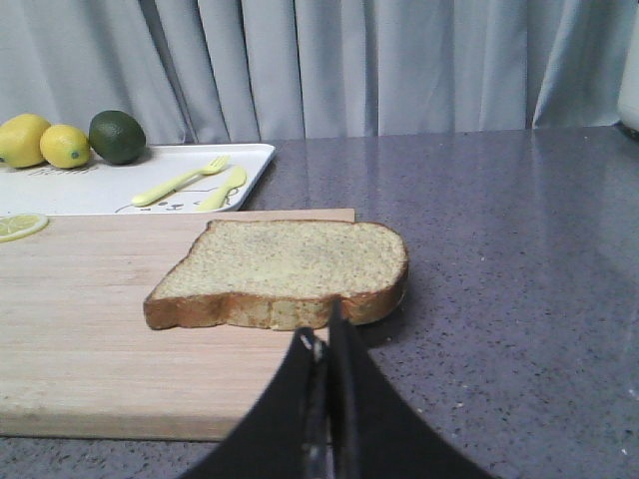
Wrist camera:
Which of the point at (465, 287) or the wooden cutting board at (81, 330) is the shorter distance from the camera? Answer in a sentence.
Of the point at (465, 287) and the wooden cutting board at (81, 330), nearest the camera position is the wooden cutting board at (81, 330).
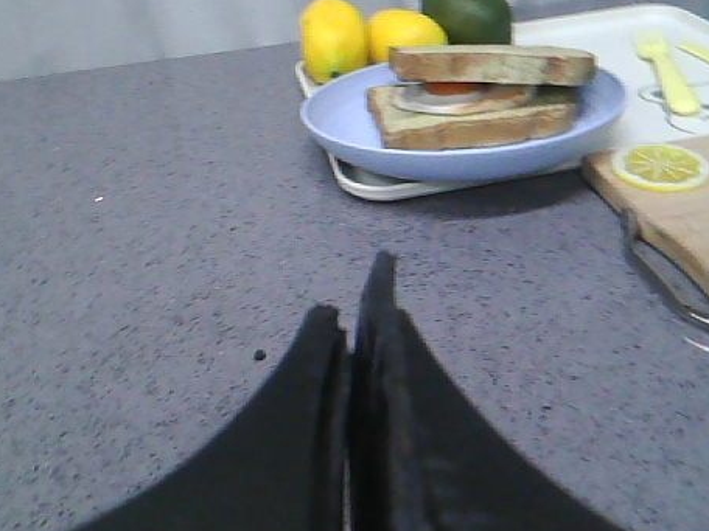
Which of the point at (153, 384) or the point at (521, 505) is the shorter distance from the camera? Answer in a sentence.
Of the point at (153, 384) and the point at (521, 505), nearest the camera position is the point at (521, 505).
